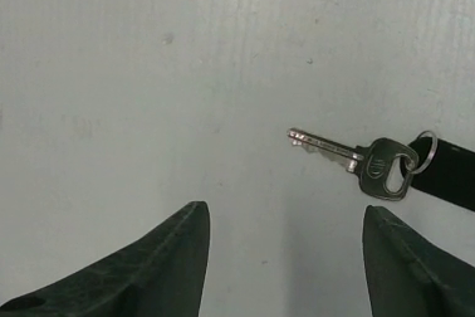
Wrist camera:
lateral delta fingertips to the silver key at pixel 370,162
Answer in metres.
Right by 0.033 metres.
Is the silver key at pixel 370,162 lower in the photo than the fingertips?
No.
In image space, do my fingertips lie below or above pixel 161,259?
Above.
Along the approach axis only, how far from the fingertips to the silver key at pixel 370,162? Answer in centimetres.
4.3 centimetres.
